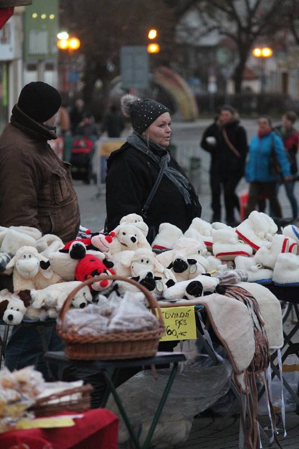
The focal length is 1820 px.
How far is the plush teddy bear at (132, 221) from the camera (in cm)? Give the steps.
Opposite edges: (121, 218), (148, 230)
Real size across the line of sight ≈ 15.8 cm
Apparent size = √((148 - 121)² + (230 - 218)²) = 30 px
Distance from the camera = focal length · real size / apparent size = 1820 · 15.8 / 30 = 958.5 cm
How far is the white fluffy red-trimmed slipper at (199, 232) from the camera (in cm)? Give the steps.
Opposite edges: (185, 232), (211, 248)
Real size across the line of sight ≈ 17.9 cm
Apparent size = √((211 - 185)² + (248 - 232)²) = 31 px
Distance from the camera = focal length · real size / apparent size = 1820 · 17.9 / 31 = 1050.9 cm
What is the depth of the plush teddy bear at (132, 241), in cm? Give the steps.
Opposite edges: (108, 252), (150, 246)
Real size across the line of sight ≈ 22.0 cm
Apparent size = √((150 - 108)² + (252 - 246)²) = 42 px
Distance from the camera = focal length · real size / apparent size = 1820 · 22.0 / 42 = 953.3 cm
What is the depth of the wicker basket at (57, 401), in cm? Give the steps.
Opposite edges: (30, 407), (90, 401)
Real size across the line of sight ≈ 22.1 cm
Apparent size = √((90 - 30)² + (407 - 401)²) = 60 px
Distance from the camera = focal length · real size / apparent size = 1820 · 22.1 / 60 = 670.4 cm
